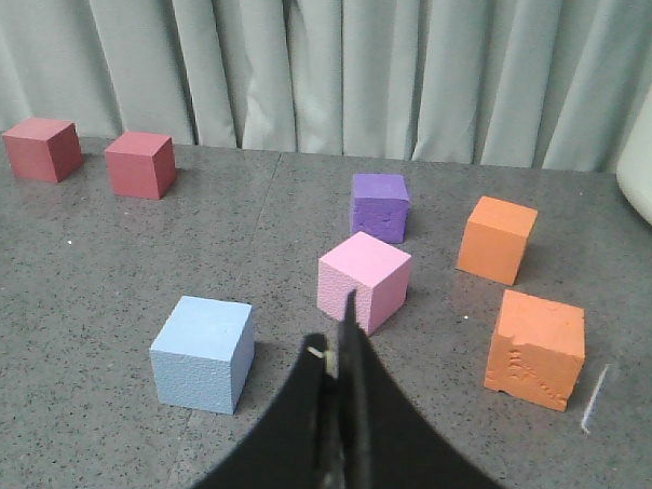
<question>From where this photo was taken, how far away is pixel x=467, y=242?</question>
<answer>21.5in.</answer>
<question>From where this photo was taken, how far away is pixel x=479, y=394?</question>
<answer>17.2in.</answer>
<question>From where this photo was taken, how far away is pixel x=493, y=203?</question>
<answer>22.2in.</answer>
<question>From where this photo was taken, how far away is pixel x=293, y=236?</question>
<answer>23.8in.</answer>
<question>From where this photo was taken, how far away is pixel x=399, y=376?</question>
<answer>17.6in.</answer>
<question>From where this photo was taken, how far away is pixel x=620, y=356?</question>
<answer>18.7in.</answer>
